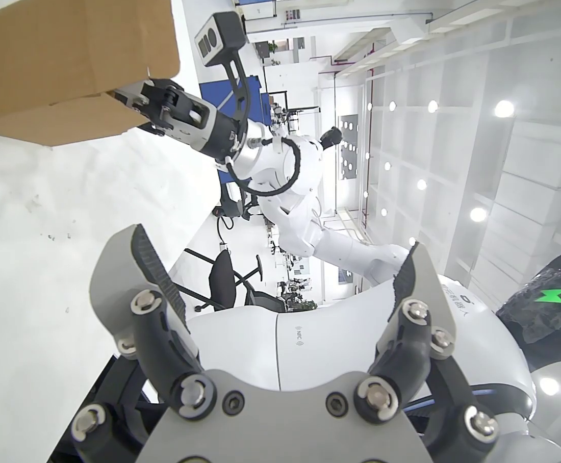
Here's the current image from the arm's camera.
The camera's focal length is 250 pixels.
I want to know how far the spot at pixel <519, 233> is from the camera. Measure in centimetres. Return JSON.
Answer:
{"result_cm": 341.3}
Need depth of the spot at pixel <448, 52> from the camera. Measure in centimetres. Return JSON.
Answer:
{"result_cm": 401.0}
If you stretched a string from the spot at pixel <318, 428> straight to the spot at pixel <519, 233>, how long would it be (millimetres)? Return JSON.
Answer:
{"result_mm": 4906}
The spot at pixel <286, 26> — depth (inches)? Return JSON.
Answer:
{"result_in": 194.0}
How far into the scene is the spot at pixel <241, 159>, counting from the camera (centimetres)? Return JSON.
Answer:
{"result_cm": 30.7}
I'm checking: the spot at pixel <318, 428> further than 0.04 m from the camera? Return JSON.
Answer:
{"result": true}
